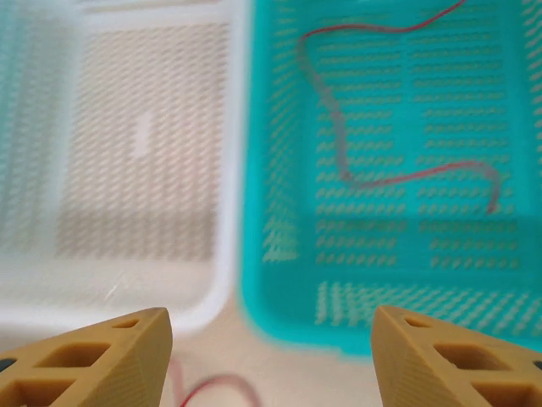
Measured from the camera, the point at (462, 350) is 72 millimetres away.
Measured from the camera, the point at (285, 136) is 281 millimetres away.
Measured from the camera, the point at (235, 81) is 237 millimetres away.
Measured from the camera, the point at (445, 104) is 310 millimetres away.
